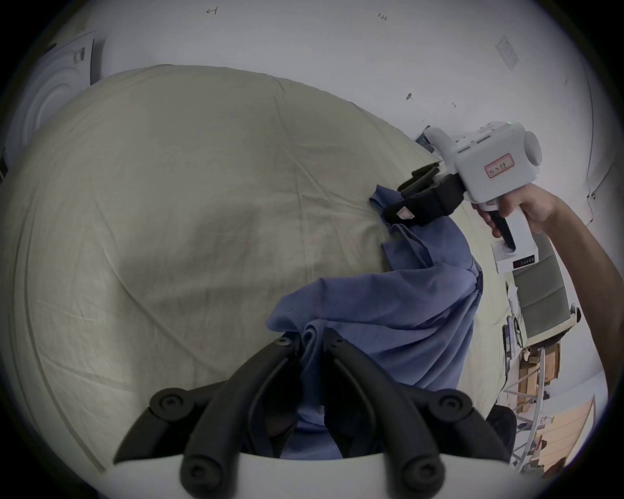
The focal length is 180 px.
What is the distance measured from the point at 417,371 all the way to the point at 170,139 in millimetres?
369

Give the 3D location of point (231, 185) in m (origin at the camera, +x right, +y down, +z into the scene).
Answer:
(-0.083, -0.067, 0.172)

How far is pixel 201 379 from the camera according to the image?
9.2cm

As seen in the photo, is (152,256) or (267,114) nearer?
(152,256)

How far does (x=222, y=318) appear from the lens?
0.118 meters

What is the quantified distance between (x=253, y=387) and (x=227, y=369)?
7.0 cm

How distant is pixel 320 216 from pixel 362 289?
0.097m

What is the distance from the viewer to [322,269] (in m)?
0.171

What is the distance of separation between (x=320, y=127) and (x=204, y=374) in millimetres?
418

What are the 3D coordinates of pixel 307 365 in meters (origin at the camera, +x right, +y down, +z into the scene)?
(-0.002, 0.062, 0.087)

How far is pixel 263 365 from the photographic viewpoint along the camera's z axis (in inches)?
2.66

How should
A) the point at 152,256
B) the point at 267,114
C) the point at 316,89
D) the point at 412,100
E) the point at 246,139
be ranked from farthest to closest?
the point at 412,100
the point at 316,89
the point at 267,114
the point at 246,139
the point at 152,256

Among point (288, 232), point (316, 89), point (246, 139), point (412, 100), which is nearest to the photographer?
point (288, 232)

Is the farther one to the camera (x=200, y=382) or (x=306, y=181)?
(x=306, y=181)

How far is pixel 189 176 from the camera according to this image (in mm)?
156

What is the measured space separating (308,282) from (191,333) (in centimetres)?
10.4

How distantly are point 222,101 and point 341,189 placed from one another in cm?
29.5

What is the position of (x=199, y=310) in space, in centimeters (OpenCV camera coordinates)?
(-8.2, 4.3, 11.4)

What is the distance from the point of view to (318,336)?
0.097m

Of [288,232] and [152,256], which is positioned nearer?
[152,256]

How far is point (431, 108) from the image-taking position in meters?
0.650

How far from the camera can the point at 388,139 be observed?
494 mm

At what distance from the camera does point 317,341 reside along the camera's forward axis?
0.309 feet
